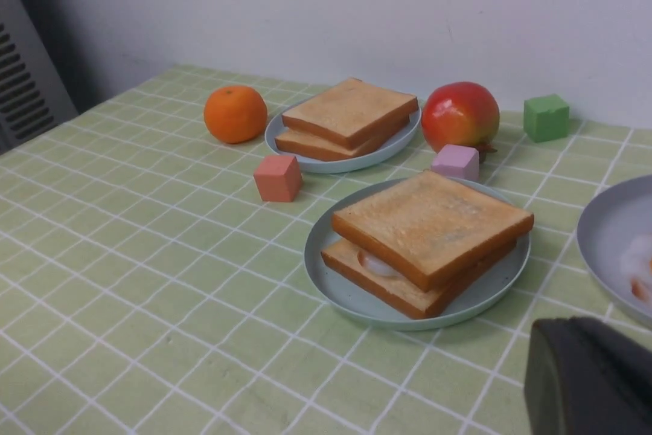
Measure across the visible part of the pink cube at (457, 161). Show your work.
Actual span ~ 4.2 cm
Edge pixels: (435, 157), (478, 165)
Span in pixels = sqrt((478 - 435)**2 + (165 - 157)**2) = 44 px
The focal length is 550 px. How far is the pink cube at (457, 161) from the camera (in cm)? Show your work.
Distance = focal length * actual span / span in pixels = 550 * 4.2 / 44 = 52.5 cm
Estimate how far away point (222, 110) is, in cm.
66.3
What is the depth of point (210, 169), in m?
0.658
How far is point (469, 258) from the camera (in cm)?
40.0
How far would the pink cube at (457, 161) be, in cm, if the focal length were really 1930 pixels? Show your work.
Distance = focal length * actual span / span in pixels = 1930 * 4.2 / 44 = 184.2 cm
